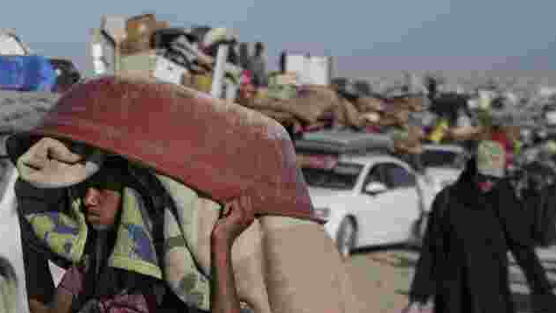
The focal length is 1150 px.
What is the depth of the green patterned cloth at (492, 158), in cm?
749.6
